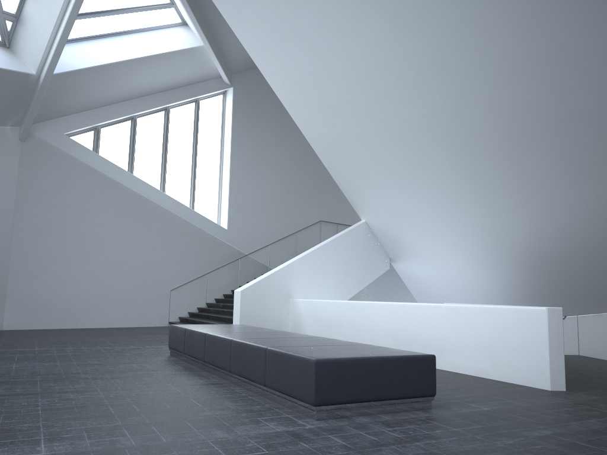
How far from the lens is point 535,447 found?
4.22m

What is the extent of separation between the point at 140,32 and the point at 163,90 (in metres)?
2.41

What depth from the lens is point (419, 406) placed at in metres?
5.52

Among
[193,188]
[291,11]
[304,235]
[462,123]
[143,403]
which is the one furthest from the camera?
[304,235]

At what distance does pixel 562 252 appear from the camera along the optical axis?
10441 mm

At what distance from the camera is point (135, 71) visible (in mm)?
17161

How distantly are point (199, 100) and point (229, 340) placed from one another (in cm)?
1561

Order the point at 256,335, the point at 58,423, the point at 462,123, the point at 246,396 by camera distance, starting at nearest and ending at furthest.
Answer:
the point at 58,423, the point at 246,396, the point at 256,335, the point at 462,123

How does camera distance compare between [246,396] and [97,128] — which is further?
[97,128]

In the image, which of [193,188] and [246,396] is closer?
[246,396]

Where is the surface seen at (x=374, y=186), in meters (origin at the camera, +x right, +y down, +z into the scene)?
(1.99, -1.15, 14.61)

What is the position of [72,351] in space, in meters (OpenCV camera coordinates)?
(-4.45, 2.39, 10.11)

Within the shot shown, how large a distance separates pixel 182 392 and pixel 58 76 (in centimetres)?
1218

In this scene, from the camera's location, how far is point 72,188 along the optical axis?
16714 millimetres

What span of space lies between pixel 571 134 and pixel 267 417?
606cm

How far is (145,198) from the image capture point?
18409 millimetres

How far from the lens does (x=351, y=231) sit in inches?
659

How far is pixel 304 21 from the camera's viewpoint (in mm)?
10631

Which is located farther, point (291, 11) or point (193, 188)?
point (193, 188)

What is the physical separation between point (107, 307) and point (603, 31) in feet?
51.2

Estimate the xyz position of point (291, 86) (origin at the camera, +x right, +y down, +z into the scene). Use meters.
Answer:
(-0.31, -3.62, 13.46)

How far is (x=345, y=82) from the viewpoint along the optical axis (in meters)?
11.4

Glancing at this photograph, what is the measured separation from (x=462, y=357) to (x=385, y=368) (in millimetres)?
3542
